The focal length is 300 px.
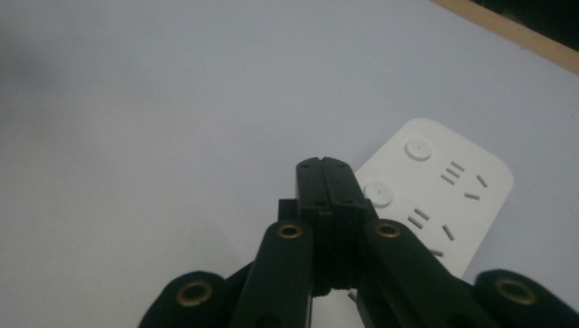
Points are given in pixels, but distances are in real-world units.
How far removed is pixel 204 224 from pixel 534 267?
0.188 meters

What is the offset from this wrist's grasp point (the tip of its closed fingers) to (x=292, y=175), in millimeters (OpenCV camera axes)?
(-6, -1, 80)

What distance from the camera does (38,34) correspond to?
0.877 feet

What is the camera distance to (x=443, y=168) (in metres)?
0.162

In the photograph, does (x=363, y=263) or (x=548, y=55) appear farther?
(x=548, y=55)

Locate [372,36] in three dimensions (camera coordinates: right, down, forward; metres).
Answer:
(0.086, -0.131, 0.301)

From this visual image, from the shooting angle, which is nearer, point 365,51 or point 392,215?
point 392,215

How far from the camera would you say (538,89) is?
0.264m

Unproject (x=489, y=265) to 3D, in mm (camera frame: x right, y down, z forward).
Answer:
(113, 57, 165)

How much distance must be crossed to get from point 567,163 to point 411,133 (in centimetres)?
13.5

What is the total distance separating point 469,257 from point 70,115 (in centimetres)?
26.3

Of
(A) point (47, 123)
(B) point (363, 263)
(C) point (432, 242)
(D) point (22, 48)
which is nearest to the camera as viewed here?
(B) point (363, 263)

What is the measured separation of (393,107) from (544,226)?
0.125 meters

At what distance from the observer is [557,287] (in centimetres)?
16.0

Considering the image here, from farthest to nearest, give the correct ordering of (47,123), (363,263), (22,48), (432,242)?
(22,48) → (47,123) → (432,242) → (363,263)

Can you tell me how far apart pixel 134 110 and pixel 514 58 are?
13.95 inches

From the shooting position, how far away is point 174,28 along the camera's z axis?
289 millimetres

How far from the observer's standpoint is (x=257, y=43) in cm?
28.2

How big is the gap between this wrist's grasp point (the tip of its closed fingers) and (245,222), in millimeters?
72

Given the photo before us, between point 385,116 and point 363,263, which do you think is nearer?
point 363,263

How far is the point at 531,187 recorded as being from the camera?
0.198 m

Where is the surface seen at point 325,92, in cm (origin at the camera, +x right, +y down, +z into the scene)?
(3.1, -6.0, 24.4)

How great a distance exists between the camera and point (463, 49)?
11.71 inches

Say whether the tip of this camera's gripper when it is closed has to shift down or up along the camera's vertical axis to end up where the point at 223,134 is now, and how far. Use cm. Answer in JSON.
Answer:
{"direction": "up", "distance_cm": 3.0}

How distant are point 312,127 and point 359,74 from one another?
81 millimetres

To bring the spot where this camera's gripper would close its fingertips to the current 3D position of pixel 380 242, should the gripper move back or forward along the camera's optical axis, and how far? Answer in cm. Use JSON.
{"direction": "back", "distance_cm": 4.5}

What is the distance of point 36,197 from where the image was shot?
0.564 feet
